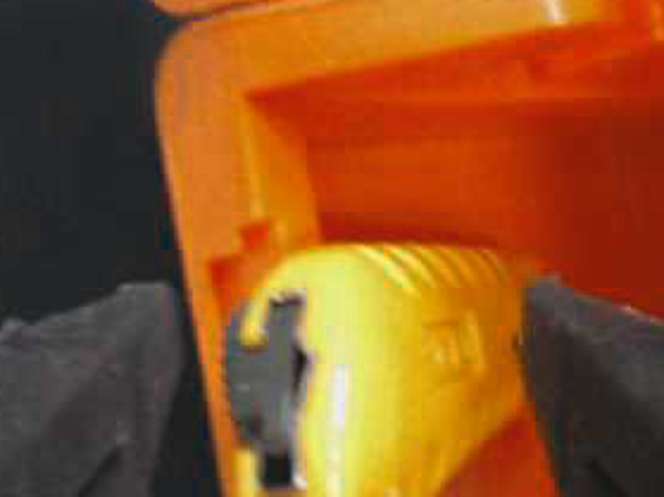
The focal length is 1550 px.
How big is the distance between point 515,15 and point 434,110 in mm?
48

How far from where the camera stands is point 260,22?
0.617 ft

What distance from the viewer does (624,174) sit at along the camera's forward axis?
0.323m

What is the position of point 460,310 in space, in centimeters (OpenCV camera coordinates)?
(1.7, 0.8, 20.4)

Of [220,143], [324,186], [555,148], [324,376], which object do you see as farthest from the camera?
[555,148]

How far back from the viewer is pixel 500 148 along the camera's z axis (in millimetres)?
293

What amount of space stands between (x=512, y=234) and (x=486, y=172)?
0.046 ft

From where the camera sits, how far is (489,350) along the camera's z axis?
214mm

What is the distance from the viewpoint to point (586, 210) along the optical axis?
1.031 ft

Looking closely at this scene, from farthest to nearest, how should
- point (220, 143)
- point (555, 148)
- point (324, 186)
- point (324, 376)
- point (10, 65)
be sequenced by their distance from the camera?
point (10, 65)
point (555, 148)
point (324, 186)
point (220, 143)
point (324, 376)

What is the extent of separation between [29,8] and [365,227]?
0.484ft

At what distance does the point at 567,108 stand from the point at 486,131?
0.018 metres

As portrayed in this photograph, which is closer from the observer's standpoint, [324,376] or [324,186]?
[324,376]

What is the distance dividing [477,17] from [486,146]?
4.19 inches

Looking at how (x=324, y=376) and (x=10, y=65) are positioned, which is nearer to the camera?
(x=324, y=376)

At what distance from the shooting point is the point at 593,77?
0.241 meters

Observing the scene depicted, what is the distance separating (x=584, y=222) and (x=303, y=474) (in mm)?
171

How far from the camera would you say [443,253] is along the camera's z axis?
0.698 feet

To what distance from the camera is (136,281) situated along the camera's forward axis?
38.8cm

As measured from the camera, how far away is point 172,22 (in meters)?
0.413

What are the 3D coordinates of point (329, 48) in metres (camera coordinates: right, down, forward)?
(0.000, -0.024, 0.187)

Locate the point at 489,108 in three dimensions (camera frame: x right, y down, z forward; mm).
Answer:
(24, -22, 240)
